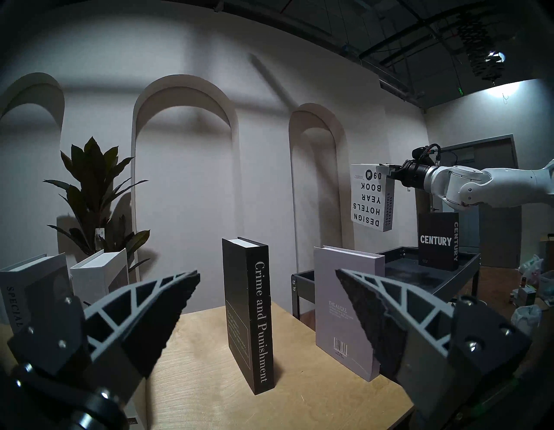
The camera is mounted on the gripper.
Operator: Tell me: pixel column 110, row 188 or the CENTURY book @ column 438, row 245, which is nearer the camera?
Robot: The CENTURY book @ column 438, row 245
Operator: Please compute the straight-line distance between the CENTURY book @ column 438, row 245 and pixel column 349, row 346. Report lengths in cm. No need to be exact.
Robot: 63 cm
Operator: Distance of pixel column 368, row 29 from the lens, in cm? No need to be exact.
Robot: 370 cm
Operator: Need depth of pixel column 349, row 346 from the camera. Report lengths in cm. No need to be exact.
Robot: 38 cm
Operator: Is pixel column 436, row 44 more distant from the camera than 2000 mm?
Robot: Yep
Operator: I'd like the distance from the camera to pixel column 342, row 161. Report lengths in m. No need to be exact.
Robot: 2.39 m
